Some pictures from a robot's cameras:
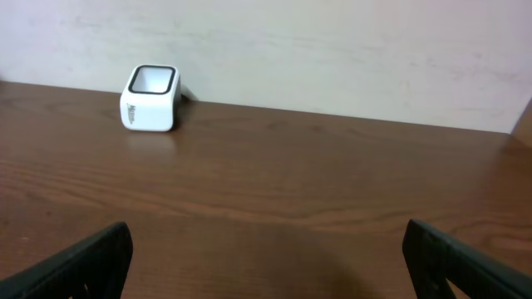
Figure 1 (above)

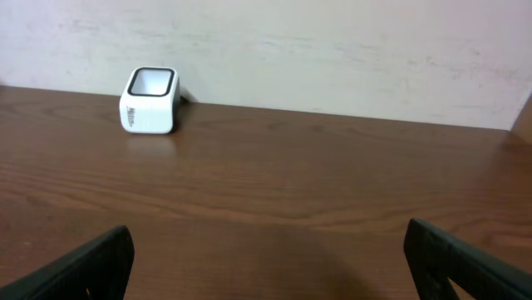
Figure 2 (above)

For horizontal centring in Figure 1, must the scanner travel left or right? right
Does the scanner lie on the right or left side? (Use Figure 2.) left
